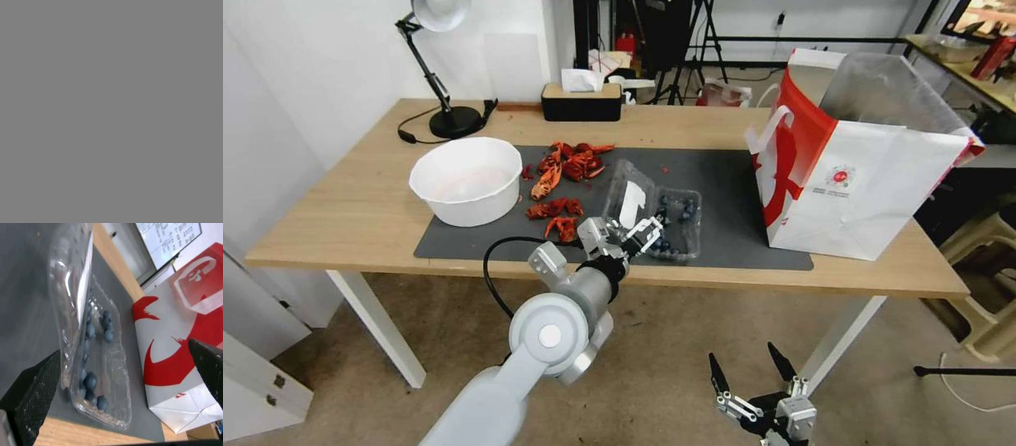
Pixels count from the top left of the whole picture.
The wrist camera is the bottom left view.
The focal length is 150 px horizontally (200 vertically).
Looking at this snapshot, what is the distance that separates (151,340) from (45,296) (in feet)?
0.972

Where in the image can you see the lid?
(69, 294)

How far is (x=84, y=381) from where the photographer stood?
0.616ft

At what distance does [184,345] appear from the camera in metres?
0.347

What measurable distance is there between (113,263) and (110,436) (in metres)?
0.470

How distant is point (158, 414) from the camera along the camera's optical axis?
14.31 inches

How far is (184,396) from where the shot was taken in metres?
0.318

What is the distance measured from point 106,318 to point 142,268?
11.196 ft

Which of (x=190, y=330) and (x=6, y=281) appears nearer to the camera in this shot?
(x=6, y=281)

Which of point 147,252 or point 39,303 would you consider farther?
point 147,252

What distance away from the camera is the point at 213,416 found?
36.6cm

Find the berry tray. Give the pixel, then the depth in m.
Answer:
(103,371), 0.248 m

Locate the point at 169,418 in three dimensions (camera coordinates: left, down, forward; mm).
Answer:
(-148, 160, 378)

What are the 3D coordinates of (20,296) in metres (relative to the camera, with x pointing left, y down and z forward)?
(0.105, -0.033, 0.173)

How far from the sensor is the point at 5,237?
0.185m

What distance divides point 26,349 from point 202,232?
10.855 feet

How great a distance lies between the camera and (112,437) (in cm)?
21.6

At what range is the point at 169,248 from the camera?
2.869 metres
